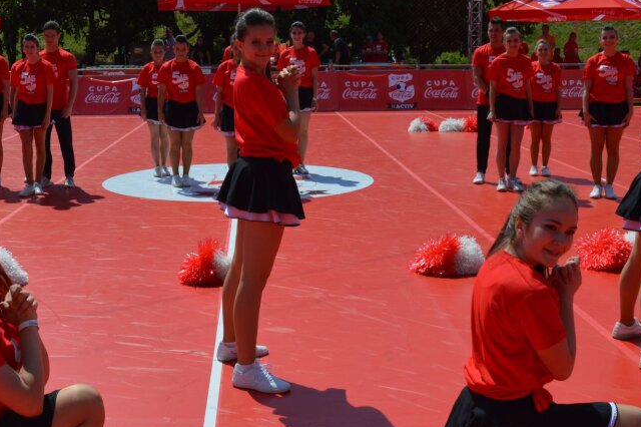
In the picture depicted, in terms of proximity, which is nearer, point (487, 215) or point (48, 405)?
point (48, 405)

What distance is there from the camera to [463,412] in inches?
148

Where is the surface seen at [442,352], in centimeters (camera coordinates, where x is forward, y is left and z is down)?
(590, -71, 82)

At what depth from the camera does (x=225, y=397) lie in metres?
5.09

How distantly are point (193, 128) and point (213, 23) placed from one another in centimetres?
1955

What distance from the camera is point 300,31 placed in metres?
11.4

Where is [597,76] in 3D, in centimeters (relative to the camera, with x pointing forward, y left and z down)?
(1082, -295, -147)

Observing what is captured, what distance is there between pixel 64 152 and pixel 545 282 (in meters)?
9.07

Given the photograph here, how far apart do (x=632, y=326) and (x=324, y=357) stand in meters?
1.90

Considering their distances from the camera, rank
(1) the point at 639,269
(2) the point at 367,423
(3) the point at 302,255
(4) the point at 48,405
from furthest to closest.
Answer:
(3) the point at 302,255
(1) the point at 639,269
(2) the point at 367,423
(4) the point at 48,405

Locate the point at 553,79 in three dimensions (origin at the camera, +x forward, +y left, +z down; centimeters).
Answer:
(1155, -266, -154)

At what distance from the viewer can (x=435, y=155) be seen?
1477 cm

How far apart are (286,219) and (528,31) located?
1613 inches

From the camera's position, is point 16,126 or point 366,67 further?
point 366,67

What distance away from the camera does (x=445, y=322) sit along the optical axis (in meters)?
6.50

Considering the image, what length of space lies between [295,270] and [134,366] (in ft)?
8.15

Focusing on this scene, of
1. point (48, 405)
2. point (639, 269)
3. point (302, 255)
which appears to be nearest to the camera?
point (48, 405)

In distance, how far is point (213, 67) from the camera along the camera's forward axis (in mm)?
26110

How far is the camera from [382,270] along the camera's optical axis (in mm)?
7825

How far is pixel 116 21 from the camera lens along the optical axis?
31.2m

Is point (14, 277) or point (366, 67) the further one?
point (366, 67)

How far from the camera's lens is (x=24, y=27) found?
32.4m

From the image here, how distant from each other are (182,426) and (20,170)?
9394mm
